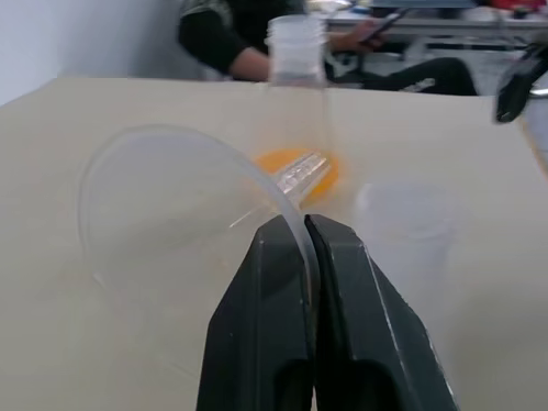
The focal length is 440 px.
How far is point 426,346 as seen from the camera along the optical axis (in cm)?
6.3

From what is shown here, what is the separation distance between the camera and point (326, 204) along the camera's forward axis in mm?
382

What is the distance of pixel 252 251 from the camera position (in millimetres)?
76

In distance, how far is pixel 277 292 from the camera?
0.067 meters

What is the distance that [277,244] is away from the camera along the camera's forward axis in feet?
0.252

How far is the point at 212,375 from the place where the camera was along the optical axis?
2.41 inches

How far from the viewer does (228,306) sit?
0.067 metres

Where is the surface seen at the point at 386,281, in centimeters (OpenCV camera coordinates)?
(1.8, 1.2, 7.1)

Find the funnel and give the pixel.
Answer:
(181, 234)

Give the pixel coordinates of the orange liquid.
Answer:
(322, 182)

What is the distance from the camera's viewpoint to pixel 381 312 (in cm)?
6.5

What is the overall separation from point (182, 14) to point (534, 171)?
80.4cm

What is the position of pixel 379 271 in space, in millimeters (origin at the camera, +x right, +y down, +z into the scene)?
(18, 11, 73)
